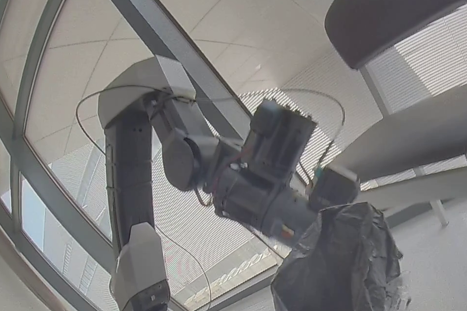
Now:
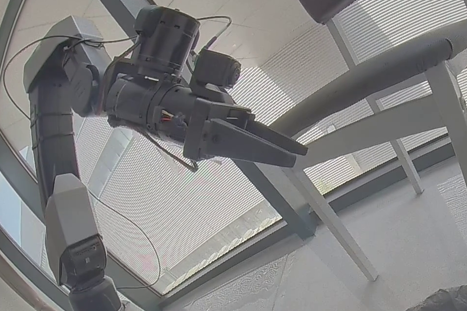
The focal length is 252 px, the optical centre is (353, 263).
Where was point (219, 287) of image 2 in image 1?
[250, 308]
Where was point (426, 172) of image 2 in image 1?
[450, 203]
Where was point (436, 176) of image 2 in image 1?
[460, 207]
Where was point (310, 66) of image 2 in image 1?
[340, 103]
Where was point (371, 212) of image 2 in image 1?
[398, 242]
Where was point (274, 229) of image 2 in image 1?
hidden
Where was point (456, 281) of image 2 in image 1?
out of view
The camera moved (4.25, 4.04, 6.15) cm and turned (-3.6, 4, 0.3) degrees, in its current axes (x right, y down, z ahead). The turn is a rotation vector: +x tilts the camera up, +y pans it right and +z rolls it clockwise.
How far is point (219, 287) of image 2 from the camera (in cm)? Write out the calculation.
Same point in image 1: (250, 308)
Lens distortion: too large to triangulate
Depth by eye ≈ 116.2 cm
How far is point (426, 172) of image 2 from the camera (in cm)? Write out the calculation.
Same point in image 1: (450, 203)
Lens distortion: too large to triangulate
Depth by eye ≈ 87.1 cm
